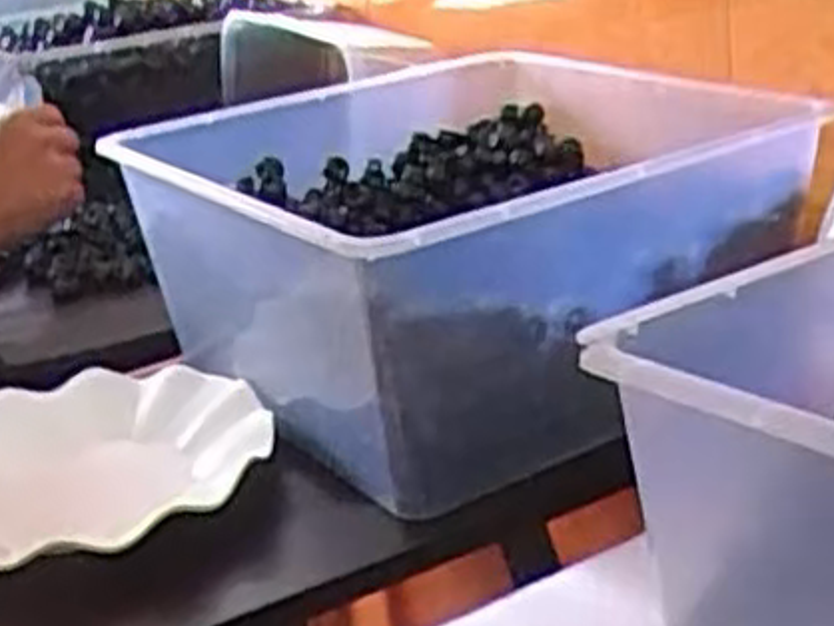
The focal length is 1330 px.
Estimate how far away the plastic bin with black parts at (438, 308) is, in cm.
75.1
